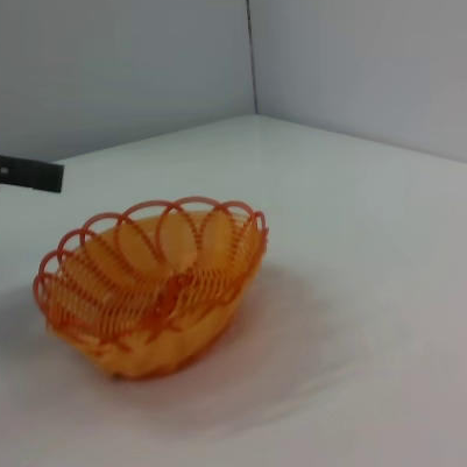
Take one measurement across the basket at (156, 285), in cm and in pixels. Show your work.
Real span ≈ 12.7 cm
Opposite edges: (44, 318), (262, 259)
Apparent span = √((262 − 44)² + (318 − 259)²) = 226 px
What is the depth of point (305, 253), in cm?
51.2
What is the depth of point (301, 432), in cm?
32.8
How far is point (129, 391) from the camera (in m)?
0.38
